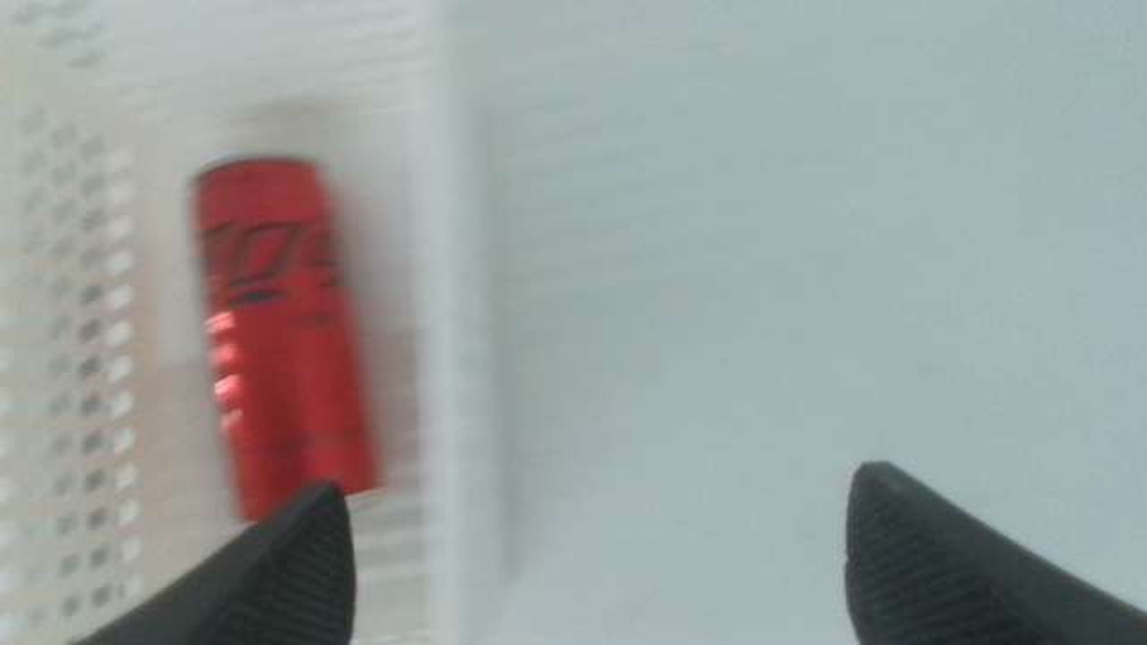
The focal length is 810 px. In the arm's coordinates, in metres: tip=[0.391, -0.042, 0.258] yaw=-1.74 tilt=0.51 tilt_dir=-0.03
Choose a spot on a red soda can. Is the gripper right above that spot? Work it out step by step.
Red soda can: at (280, 341)
Where the gripper would land: (637, 453)
Gap right in the picture ≈ -0.133 m
Gap up in the picture ≈ 0.051 m
Picture right, in the arm's axes = (cos(yaw), sin(yaw)) = (cos(-1.74), sin(-1.74)) = (-0.168, -0.986)
Picture up, in the arm's axes = (-sin(yaw), cos(yaw)) = (0.986, -0.168)
Move = gap right × picture right + gap up × picture up = -0.133 × (-0.168, -0.986) + 0.051 × (0.986, -0.168) = (0.073, 0.123) m
Target = tip + move = (0.391, -0.042) + (0.073, 0.123) = (0.464, 0.081) m
Distance to move = √(0.073² + 0.123²) = 0.143 m
Lined up (within 0.02 m)? 0.143 ≥ 0.02, so no
